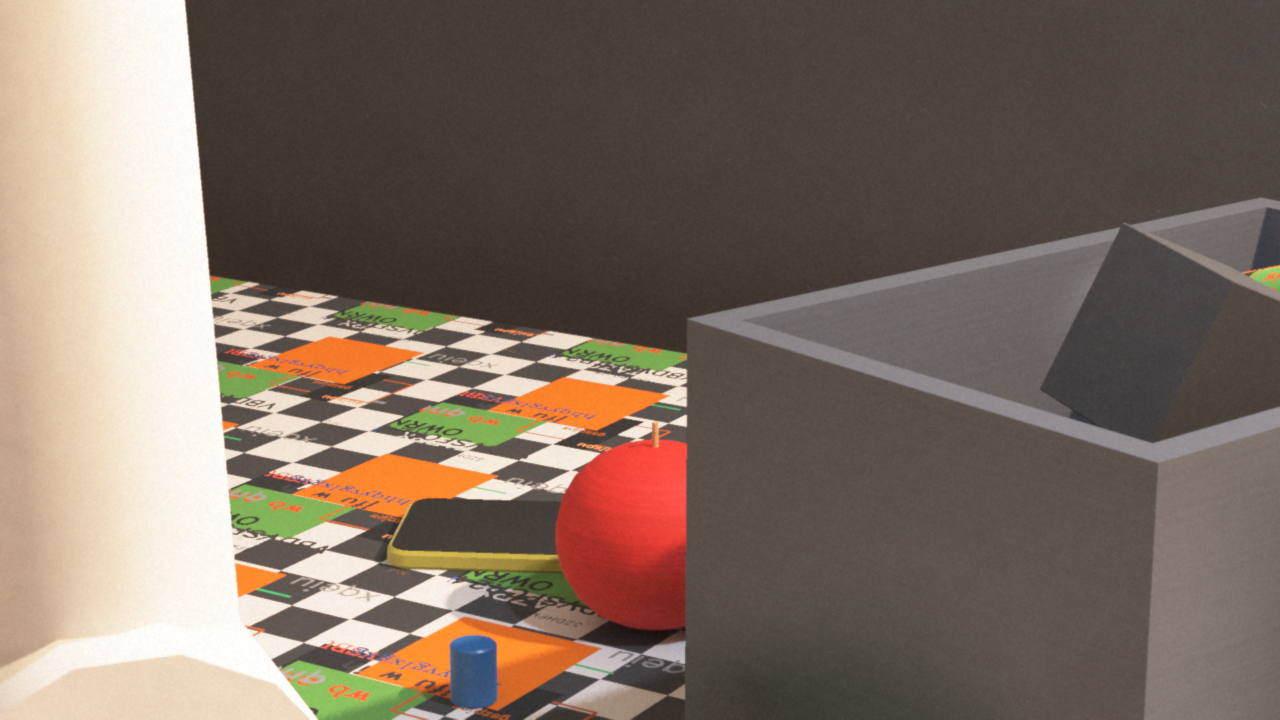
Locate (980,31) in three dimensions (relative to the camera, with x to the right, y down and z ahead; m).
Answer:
(0.182, -0.176, 1.424)

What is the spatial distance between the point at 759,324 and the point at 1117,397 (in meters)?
0.122

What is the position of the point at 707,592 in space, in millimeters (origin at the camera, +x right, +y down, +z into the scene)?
(23, 78, 896)

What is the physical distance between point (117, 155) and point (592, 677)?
0.529 metres

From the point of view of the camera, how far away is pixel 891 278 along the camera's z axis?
3.061 ft

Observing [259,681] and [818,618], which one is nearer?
[259,681]

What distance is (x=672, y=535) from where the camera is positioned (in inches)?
40.70

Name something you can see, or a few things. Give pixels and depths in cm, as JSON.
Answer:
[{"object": "cylinder", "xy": [473, 671], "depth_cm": 99.1}]

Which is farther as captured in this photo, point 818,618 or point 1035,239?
point 1035,239

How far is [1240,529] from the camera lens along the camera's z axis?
0.761 meters

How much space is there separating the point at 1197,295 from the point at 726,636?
0.192 metres

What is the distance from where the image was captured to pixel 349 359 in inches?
57.54

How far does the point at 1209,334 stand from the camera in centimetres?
86.5

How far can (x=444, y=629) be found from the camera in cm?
107.3

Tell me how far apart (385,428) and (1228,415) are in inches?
21.90

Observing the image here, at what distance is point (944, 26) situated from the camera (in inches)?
56.48

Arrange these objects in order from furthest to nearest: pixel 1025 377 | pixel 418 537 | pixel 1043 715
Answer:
pixel 418 537
pixel 1025 377
pixel 1043 715

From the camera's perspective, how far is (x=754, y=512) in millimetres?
870
